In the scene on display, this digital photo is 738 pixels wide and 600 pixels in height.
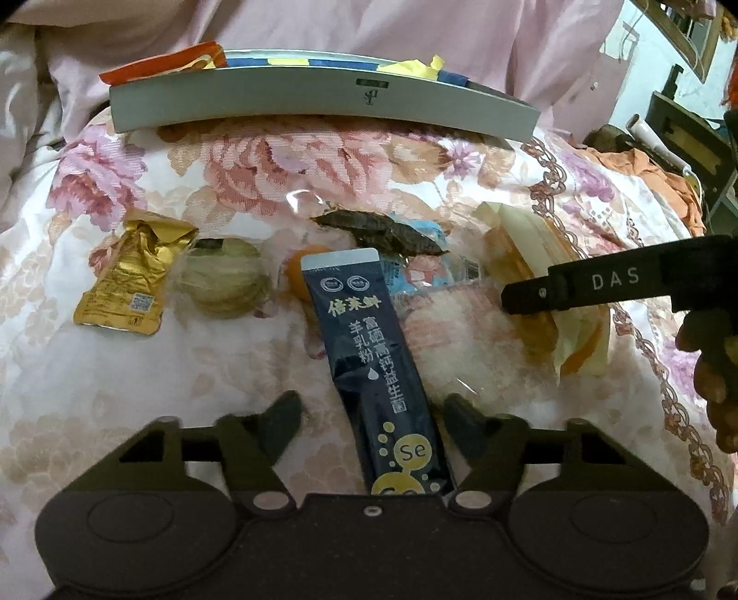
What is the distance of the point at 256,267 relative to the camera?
177 millimetres

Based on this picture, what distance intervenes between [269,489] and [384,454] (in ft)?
0.268

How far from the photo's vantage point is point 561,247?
0.666 feet

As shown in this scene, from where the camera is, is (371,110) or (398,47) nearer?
(371,110)

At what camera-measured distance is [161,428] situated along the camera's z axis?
7.9 centimetres

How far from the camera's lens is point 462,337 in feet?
0.569

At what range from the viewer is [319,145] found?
23.5 cm

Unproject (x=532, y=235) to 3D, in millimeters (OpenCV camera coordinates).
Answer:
(103, -53, 202)

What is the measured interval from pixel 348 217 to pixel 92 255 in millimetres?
180

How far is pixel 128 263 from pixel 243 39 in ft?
1.342

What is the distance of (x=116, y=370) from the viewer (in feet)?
0.448

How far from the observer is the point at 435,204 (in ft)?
0.920

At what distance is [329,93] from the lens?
19.2 cm

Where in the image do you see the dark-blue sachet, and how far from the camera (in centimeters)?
[369,351], 16.2 centimeters

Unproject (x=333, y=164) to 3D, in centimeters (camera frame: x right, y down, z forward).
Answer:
(-3.1, -11.7, 24.4)

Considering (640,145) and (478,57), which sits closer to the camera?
(478,57)

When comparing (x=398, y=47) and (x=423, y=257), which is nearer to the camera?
(x=423, y=257)

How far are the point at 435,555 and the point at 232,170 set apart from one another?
0.257 meters
